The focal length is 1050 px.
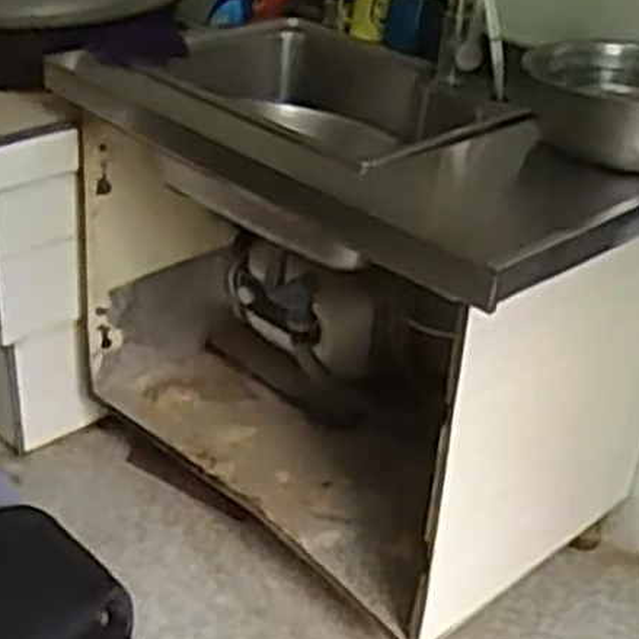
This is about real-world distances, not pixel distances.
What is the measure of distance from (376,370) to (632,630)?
0.592 m

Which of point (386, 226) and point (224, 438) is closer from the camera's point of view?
point (386, 226)

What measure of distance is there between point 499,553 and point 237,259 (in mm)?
798

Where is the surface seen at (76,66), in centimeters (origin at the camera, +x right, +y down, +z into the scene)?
(-39.0, -40.7, 165.8)

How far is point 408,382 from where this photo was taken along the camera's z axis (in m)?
1.867

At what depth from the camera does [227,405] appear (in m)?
1.996

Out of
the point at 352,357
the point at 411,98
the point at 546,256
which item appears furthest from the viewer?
the point at 352,357

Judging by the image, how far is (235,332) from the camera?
2174 millimetres

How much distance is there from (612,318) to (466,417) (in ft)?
1.726

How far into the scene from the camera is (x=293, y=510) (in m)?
1.710

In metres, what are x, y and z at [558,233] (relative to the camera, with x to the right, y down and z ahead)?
(0.268, -0.097, 1.204)

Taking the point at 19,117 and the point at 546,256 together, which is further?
the point at 19,117

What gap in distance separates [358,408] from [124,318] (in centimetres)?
48.3

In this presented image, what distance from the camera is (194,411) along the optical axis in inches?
78.12

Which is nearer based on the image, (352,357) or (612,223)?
(612,223)

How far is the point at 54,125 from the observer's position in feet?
5.585

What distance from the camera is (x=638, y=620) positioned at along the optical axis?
1730mm

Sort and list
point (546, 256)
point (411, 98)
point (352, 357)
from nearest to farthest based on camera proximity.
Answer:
point (546, 256) → point (411, 98) → point (352, 357)

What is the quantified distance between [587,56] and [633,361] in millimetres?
505

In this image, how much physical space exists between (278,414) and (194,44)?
68.6 centimetres

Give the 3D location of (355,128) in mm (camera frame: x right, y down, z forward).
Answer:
(62, -328, 1805)

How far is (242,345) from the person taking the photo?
2.162 metres

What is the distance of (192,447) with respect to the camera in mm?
1799
